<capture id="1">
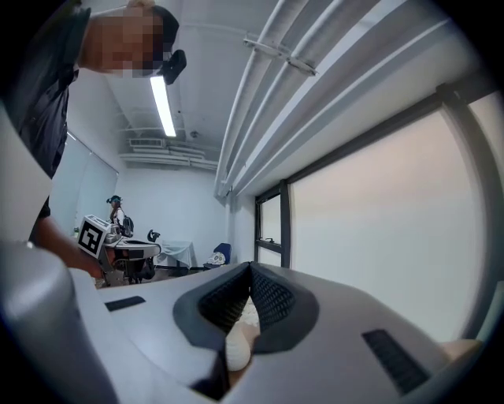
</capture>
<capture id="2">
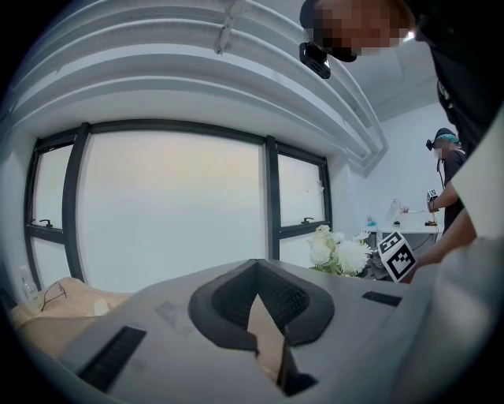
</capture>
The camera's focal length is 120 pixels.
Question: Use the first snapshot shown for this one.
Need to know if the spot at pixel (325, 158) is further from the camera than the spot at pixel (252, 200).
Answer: No

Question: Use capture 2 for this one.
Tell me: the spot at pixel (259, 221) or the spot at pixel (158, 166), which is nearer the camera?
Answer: the spot at pixel (158, 166)

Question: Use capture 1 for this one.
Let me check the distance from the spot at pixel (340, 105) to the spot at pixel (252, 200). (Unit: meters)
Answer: They're about 1.96 m apart.

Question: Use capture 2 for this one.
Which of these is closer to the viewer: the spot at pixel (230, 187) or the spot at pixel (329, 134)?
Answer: the spot at pixel (230, 187)

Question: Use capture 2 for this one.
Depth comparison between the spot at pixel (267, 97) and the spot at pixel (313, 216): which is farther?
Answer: It's the spot at pixel (313, 216).

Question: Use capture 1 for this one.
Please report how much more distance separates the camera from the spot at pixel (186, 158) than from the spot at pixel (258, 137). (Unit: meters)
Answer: Close to 1.52 m.

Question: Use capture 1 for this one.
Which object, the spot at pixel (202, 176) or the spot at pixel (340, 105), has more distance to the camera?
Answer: My answer is the spot at pixel (202, 176).

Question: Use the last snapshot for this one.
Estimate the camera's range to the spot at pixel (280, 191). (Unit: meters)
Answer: 1.08 m or so.

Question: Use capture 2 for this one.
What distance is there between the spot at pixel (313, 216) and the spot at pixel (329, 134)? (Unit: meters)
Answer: Straight line: 0.96 m.

